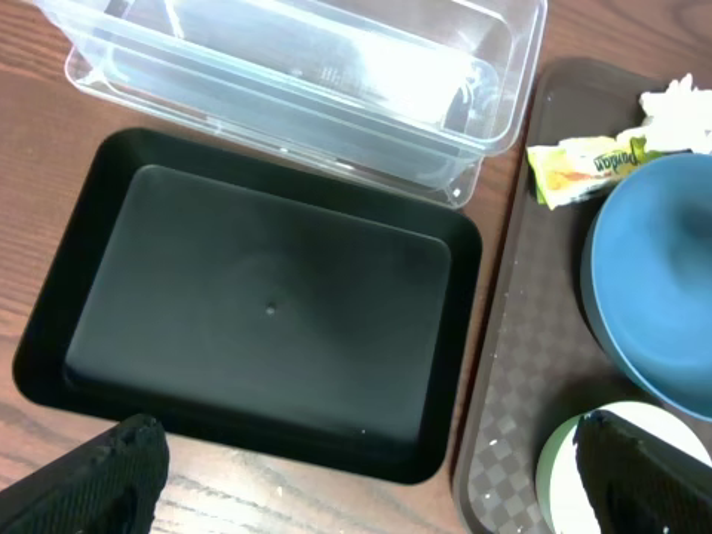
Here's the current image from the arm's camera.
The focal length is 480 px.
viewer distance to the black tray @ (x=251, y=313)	34.3 cm
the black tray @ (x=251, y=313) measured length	27.6 cm
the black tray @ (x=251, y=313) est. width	19.5 cm
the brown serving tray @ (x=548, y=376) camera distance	36.3 cm
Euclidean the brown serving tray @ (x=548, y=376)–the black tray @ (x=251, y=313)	22.5 cm
